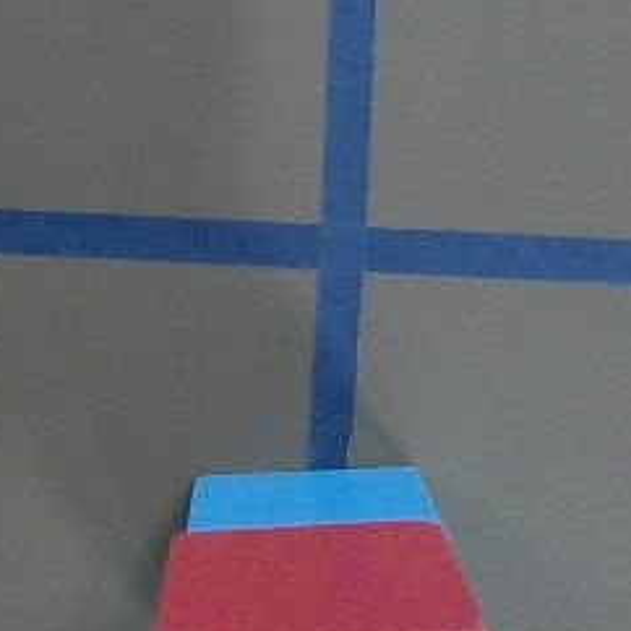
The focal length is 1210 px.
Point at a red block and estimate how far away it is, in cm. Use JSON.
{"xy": [316, 608], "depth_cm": 19.0}
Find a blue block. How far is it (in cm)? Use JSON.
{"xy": [327, 496], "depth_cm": 25.5}
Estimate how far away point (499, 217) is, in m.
0.264
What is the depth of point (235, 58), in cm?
26.0
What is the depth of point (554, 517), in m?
0.273
